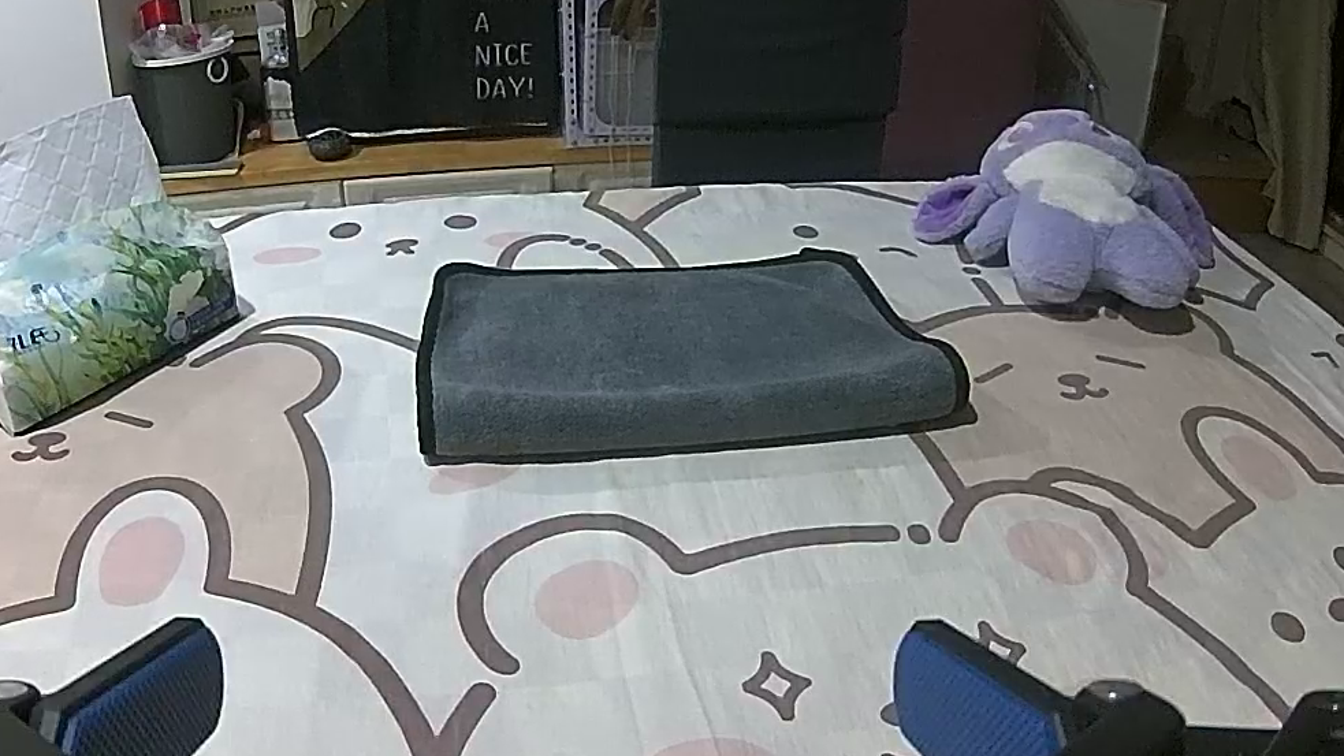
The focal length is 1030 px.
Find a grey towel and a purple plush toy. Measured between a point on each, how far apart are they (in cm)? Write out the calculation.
Grey towel: pixel (533, 364), depth ≈ 57.1 cm
Purple plush toy: pixel (1065, 192), depth ≈ 65.4 cm
Gap in the image plane ≈ 39.6 cm
Depth gap = 65.4 - 57.1 = 8.3 cm
Total distance = √(gap in the image plane² + depth gap²) = √(39.6² + 8.3²) = 40.5 cm
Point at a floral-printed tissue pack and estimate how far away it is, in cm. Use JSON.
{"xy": [131, 285], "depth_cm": 55.8}
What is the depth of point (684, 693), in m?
0.388
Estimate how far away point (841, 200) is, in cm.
79.6
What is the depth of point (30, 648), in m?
0.400
